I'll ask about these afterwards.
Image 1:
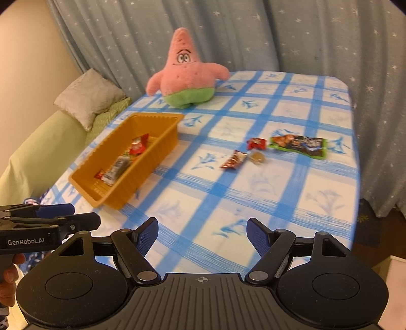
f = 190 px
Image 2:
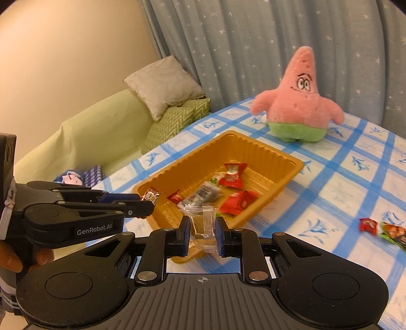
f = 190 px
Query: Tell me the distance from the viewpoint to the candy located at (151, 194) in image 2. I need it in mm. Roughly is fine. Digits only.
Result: 230
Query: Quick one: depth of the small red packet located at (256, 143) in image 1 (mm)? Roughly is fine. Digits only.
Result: 343
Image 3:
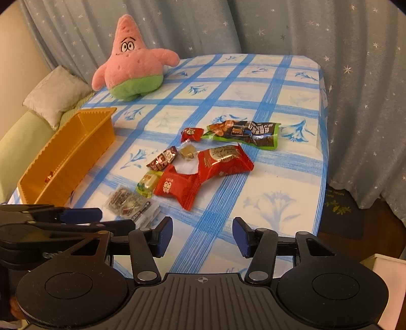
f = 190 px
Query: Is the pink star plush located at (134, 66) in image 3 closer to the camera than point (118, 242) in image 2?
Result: no
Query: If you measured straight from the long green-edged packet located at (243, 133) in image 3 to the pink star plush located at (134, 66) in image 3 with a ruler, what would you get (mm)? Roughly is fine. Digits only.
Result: 331
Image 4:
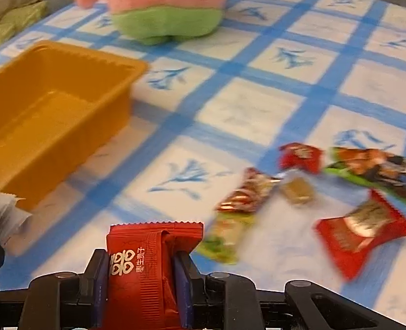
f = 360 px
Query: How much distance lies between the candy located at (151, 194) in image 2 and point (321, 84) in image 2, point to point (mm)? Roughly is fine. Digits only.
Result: 779
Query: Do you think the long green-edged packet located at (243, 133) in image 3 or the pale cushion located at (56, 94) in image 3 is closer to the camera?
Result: long green-edged packet
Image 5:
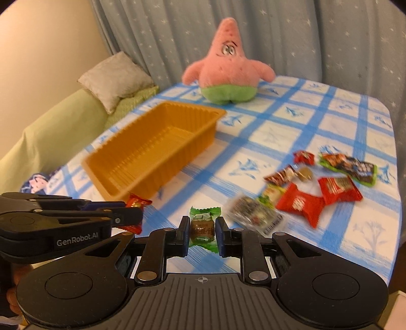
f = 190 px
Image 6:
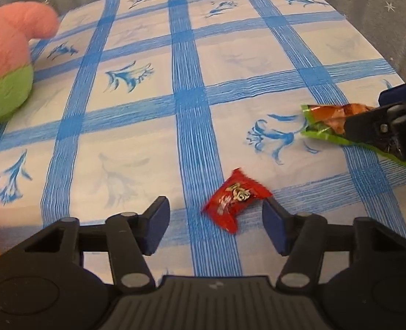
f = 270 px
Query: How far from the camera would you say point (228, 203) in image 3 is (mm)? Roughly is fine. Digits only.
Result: 213
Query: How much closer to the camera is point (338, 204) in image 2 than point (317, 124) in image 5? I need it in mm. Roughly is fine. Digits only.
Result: 71
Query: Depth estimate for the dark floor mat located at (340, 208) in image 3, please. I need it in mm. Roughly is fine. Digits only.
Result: 817
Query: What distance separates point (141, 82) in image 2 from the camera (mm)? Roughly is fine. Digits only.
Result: 1128
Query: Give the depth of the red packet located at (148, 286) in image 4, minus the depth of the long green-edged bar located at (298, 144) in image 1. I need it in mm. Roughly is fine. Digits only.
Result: -179
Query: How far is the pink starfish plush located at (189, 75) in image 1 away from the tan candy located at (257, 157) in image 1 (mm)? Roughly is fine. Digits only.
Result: 301
